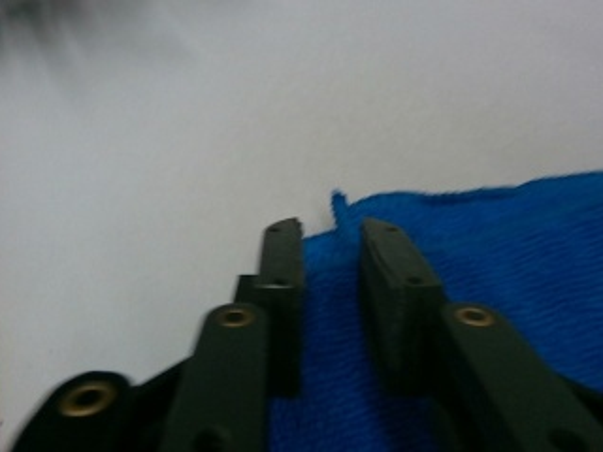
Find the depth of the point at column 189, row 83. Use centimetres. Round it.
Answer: 21
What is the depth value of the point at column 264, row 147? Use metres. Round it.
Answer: 0.18
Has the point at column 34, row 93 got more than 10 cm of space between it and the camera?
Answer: Yes.
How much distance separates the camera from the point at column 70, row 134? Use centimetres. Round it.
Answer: 20
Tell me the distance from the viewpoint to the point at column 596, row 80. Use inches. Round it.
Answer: 7
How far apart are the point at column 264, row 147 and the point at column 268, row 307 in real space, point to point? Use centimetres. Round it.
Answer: 11
